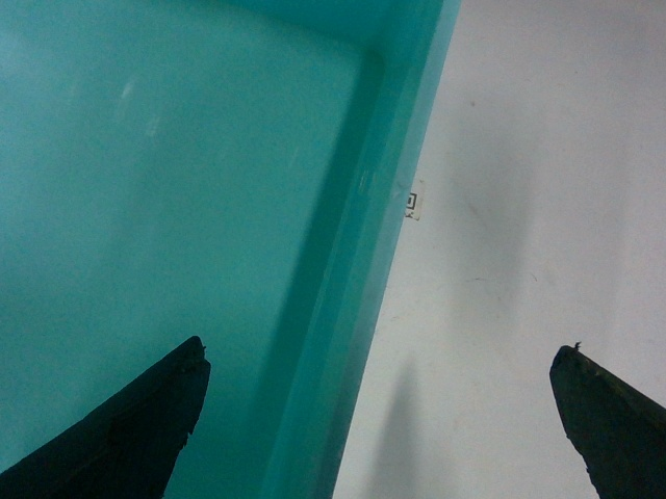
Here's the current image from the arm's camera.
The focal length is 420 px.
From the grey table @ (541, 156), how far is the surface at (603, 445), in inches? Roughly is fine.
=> ~6 in
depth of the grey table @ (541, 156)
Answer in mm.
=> ~190 mm
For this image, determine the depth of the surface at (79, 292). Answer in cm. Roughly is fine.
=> ~16 cm
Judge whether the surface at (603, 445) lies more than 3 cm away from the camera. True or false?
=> True
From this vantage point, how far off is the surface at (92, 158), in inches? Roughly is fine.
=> ~7 in
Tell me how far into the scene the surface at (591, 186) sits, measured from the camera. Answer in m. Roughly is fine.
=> ~0.19 m
